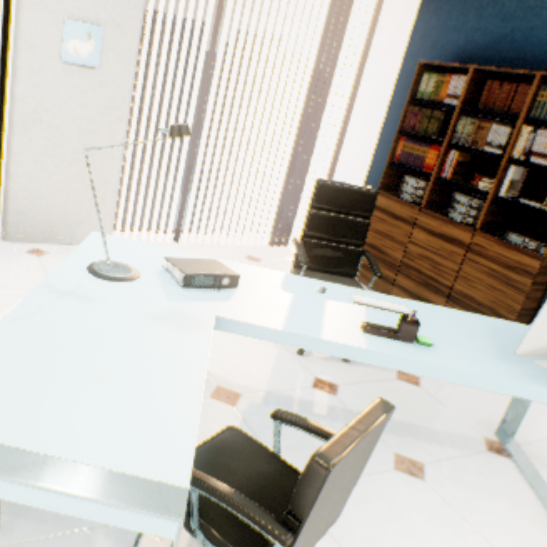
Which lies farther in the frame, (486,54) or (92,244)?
(486,54)

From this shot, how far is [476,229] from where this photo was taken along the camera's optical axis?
4773 millimetres

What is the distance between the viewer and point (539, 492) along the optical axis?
314 centimetres

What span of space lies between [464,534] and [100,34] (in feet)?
13.9

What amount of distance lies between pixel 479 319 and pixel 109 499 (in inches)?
100

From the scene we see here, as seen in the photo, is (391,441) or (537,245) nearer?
(391,441)

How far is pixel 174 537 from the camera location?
1.30m

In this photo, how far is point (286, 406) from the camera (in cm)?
326

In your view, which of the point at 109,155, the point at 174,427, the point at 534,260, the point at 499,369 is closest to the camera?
the point at 174,427

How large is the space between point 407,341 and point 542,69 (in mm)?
3296

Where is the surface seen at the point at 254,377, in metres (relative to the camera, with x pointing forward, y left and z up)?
(3.47, 0.15, -0.67)

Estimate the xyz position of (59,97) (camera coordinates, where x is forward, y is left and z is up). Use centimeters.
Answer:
(427, 182, 149)

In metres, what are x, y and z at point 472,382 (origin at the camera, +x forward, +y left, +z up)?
(2.57, -0.86, -0.49)

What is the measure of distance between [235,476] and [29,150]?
11.6ft

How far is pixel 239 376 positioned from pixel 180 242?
255 cm

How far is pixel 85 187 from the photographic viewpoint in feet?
15.4

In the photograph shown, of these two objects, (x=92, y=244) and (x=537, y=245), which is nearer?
(x=92, y=244)

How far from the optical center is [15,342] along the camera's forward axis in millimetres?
1770

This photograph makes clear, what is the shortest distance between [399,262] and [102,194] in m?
2.91

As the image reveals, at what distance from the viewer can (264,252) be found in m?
6.03

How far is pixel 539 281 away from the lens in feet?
14.5

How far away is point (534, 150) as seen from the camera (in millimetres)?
4431

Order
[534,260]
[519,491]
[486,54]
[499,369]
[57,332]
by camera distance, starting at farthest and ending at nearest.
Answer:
[486,54] > [534,260] > [519,491] > [499,369] > [57,332]
